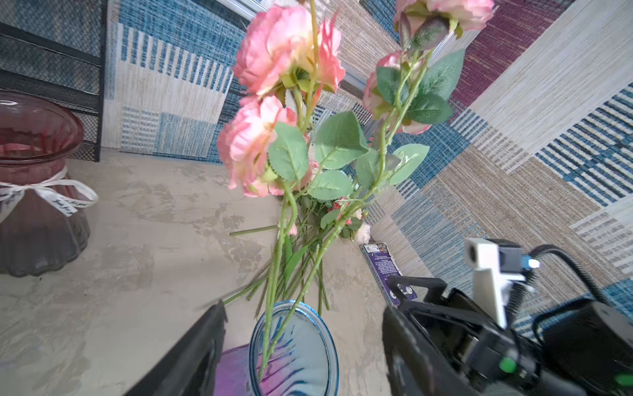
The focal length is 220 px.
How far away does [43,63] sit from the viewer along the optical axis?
1.157 ft

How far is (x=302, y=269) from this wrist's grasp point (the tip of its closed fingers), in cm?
49.4

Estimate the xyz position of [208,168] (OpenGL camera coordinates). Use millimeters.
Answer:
(-270, 60, -625)

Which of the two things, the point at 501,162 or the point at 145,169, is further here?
the point at 501,162

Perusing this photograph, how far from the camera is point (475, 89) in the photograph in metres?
0.648

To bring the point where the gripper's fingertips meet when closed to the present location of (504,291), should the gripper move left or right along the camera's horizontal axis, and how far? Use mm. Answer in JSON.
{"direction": "right", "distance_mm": 227}

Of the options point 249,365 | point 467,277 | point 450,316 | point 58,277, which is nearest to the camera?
point 249,365

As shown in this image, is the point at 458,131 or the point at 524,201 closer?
the point at 524,201

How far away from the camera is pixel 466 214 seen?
65.9cm

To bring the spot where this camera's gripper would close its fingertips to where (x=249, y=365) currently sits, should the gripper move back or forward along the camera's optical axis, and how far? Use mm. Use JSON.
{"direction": "forward", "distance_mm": 98}

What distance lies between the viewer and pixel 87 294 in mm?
328

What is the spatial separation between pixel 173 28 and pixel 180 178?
29.6 centimetres

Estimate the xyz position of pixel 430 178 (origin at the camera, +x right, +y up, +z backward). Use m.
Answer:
(0.422, 0.042, -0.736)

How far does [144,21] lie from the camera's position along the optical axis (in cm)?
39.6

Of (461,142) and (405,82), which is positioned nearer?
(405,82)

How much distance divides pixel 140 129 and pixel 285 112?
0.523 metres

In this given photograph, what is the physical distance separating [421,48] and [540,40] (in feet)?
2.129

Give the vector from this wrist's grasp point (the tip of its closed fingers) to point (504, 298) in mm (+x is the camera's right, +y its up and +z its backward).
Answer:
(227, -62, -155)

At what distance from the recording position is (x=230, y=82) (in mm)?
543

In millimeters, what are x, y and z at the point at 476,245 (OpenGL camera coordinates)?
(199, -57, -254)

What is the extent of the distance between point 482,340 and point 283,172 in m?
0.254

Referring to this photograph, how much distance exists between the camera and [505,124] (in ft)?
1.959

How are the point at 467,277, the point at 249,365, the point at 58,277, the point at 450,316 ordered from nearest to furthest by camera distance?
the point at 249,365, the point at 450,316, the point at 58,277, the point at 467,277

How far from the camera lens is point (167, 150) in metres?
0.586

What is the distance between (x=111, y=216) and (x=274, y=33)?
0.455 meters

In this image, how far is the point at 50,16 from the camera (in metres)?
0.326

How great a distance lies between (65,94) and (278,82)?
472 millimetres
